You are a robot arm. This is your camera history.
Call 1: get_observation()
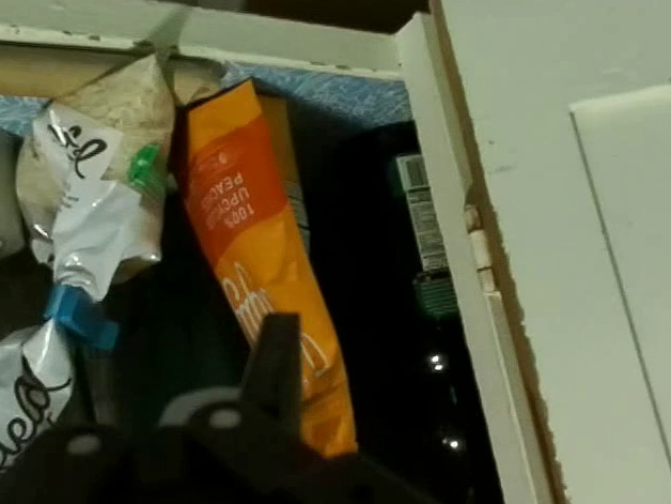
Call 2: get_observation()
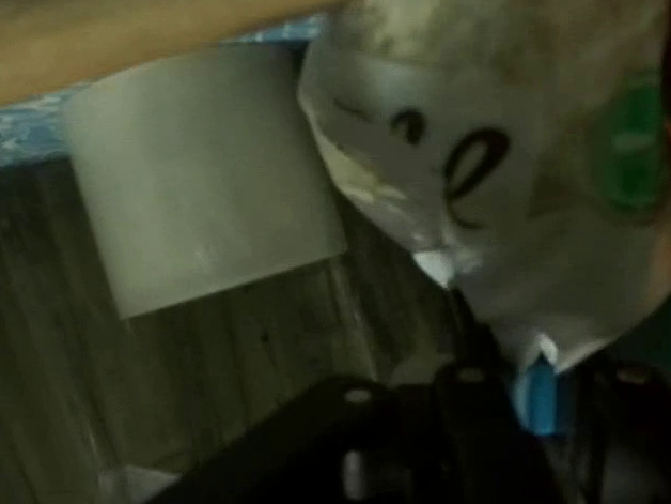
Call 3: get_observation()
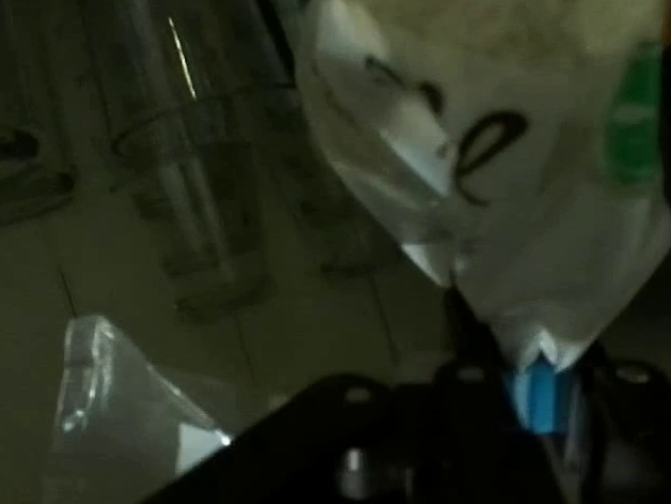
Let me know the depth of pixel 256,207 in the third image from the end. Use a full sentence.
Pixel 256,207 in the third image from the end lies at roughly 342 millimeters from the camera.
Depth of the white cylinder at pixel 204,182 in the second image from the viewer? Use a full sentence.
The white cylinder at pixel 204,182 in the second image has a depth from the camera of 165 millimeters.
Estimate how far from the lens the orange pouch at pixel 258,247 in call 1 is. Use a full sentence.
The orange pouch at pixel 258,247 in call 1 has a depth from the camera of 341 millimeters.
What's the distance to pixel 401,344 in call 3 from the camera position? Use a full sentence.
Along the camera's viewing axis, pixel 401,344 in call 3 is 433 millimeters out.
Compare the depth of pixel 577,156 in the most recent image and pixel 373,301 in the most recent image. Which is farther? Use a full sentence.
Between pixel 373,301 in the most recent image and pixel 577,156 in the most recent image, the one that lies farther from the camera is pixel 373,301 in the most recent image.
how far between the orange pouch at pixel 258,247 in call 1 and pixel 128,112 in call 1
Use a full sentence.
The segment joining the orange pouch at pixel 258,247 in call 1 and pixel 128,112 in call 1 has a length of 80 millimeters.
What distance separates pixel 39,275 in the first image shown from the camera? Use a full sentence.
Seen from the camera, pixel 39,275 in the first image shown lies at a depth of 458 millimeters.
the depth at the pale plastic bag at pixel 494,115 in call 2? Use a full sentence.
The pale plastic bag at pixel 494,115 in call 2 appears at a camera distance of 113 millimeters.
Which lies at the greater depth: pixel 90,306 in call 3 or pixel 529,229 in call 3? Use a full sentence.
Between pixel 529,229 in call 3 and pixel 90,306 in call 3, the one that lies farther from the camera is pixel 90,306 in call 3.
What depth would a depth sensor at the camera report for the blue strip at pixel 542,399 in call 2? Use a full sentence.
The range from the camera to the blue strip at pixel 542,399 in call 2 is 140 millimeters.
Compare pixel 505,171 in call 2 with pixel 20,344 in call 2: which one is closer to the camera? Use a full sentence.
For pixel 505,171 in call 2 versus pixel 20,344 in call 2, closer to the camera is pixel 505,171 in call 2.
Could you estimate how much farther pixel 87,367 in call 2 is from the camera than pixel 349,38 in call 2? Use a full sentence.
Seen from the camera, pixel 87,367 in call 2 lies further off than pixel 349,38 in call 2 by about 146 millimeters.
